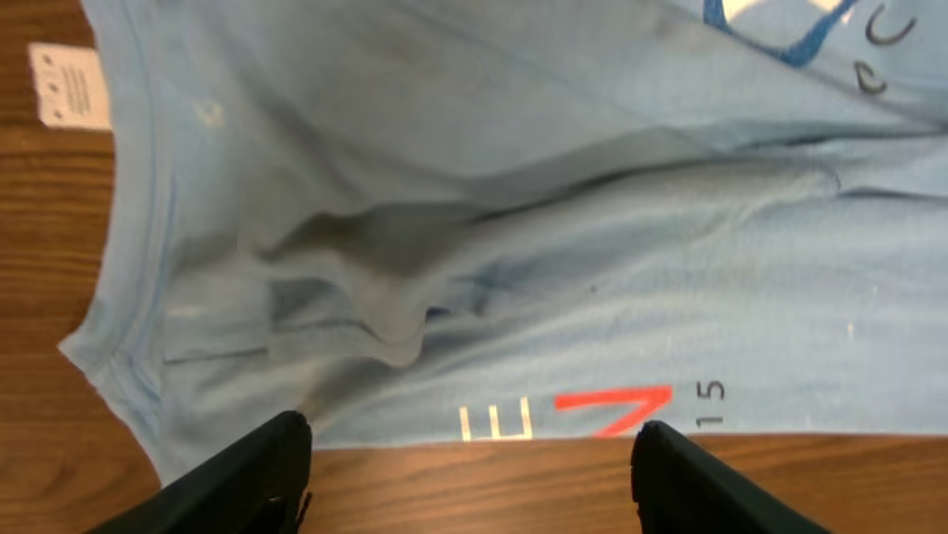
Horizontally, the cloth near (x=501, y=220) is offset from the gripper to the right.
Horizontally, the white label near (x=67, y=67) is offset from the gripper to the left.
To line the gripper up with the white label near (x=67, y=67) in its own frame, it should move 13.8 centimeters left and 6.2 centimeters up.
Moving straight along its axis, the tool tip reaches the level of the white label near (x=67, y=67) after 10.4 centimeters.
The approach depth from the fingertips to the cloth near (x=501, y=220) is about 9.9 centimeters.
